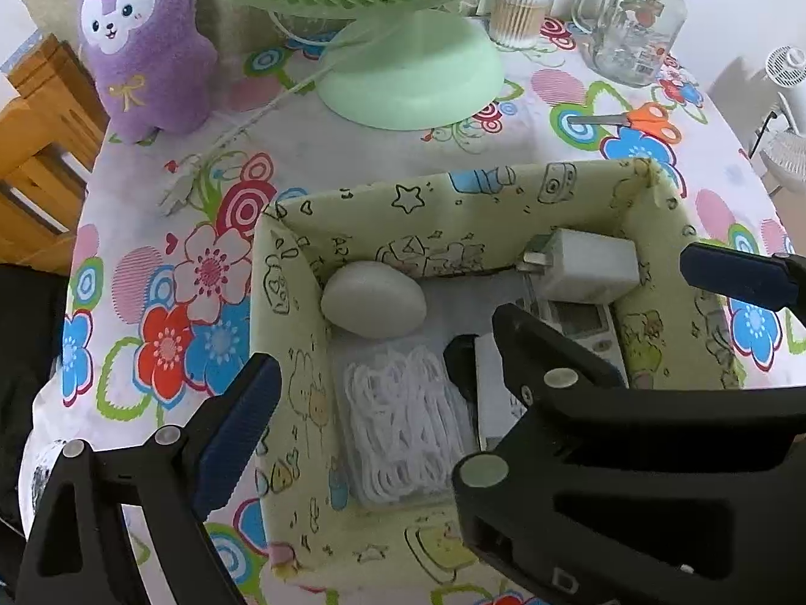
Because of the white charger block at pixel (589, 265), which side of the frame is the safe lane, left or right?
Left

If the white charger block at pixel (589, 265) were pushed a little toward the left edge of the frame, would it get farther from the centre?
No

